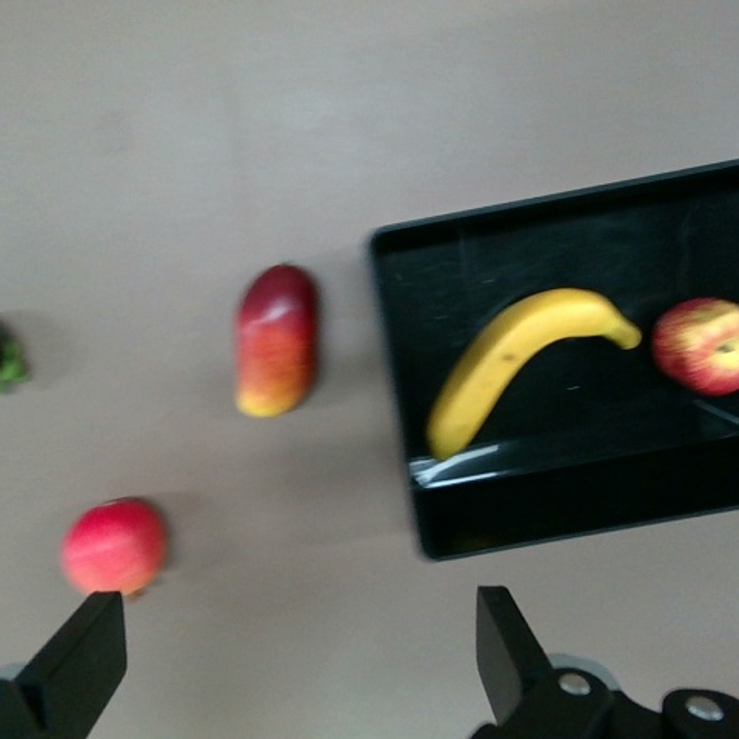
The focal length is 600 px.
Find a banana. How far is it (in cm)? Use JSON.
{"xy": [550, 316], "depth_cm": 45.3}
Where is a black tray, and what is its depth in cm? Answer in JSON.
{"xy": [591, 445], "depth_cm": 51.7}
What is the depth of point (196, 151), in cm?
46.2
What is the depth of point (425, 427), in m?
0.513
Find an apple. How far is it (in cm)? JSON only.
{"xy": [712, 345], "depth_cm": 43.2}
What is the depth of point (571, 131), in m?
0.459
